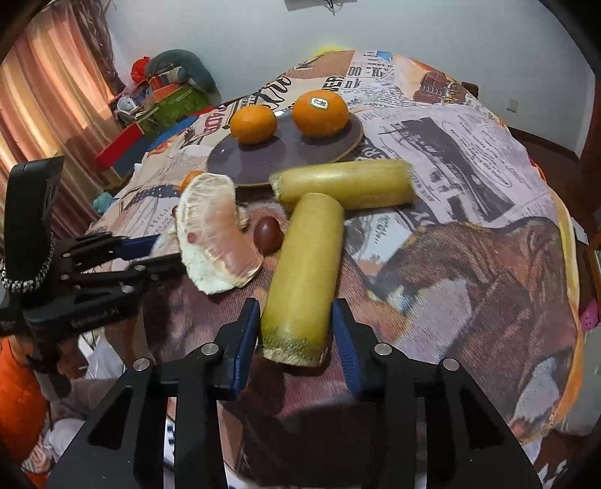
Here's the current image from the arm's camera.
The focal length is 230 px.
Work out how far point (385, 231) is from point (388, 202). Use mm.
24
Work out how far point (422, 201) is from point (238, 345). Use mm.
168
Work out how far point (427, 199) is from point (218, 67). Use mm.
1791
Guess how far point (313, 287) is from the lens. Use mm.
115
